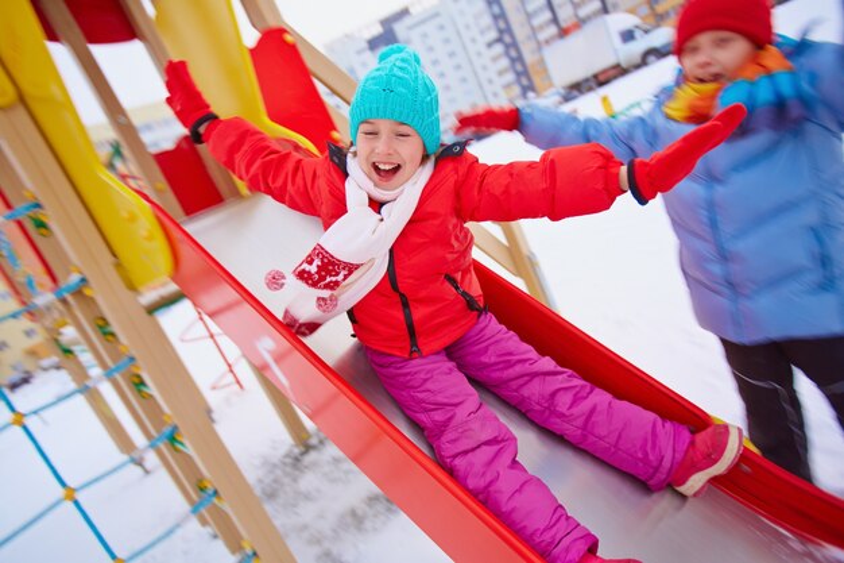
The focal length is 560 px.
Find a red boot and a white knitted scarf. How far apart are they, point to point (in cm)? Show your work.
Red boot: at (708, 458), depth ~ 109.1 cm
White knitted scarf: at (349, 250), depth ~ 108.7 cm
Offset in the image plane ~ 80.2 cm
Depth offset = 109.1 - 108.7 = 0.4 cm
Total distance = sqrt(offset in the image plane**2 + depth offset**2) = sqrt(80.2**2 + 0.4**2) = 80.2 cm
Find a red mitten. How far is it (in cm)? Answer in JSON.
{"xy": [680, 155], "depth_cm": 86.9}
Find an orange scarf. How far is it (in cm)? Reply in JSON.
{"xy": [709, 92], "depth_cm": 102.8}
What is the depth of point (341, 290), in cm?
113.6
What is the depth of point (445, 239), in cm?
114.9
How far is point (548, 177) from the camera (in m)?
0.996
